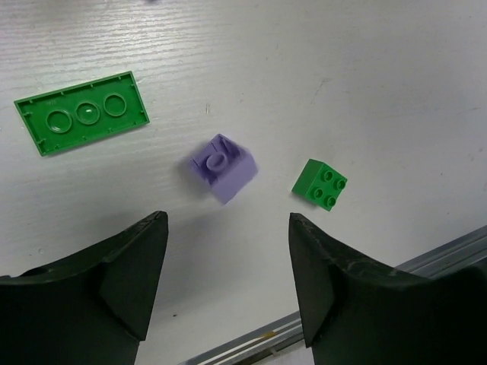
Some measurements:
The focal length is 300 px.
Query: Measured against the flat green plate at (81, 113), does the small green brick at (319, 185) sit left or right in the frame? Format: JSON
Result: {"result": "right"}
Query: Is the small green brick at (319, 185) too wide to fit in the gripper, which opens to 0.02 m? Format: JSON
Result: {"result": true}
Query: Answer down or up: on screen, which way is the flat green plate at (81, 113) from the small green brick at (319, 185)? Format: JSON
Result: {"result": "up"}
